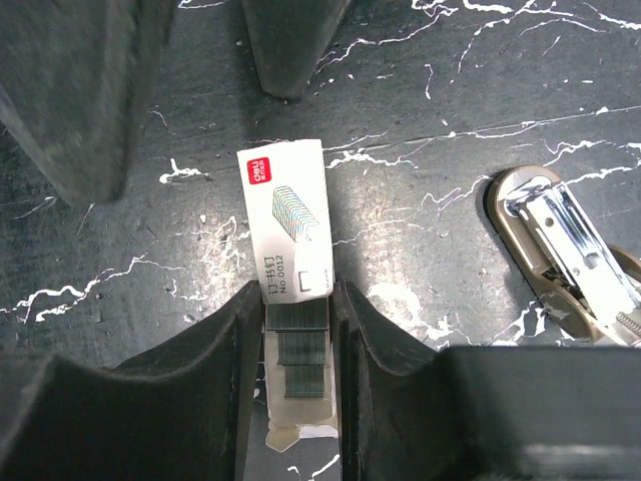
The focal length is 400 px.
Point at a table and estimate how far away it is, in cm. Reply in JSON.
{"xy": [482, 80], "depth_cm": 15.0}
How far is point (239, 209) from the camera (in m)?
0.153
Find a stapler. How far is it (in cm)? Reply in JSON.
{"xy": [567, 255], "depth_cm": 13.6}
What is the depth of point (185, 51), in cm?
14.9
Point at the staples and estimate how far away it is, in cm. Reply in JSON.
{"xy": [285, 225], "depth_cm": 13.3}
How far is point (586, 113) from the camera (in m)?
0.151
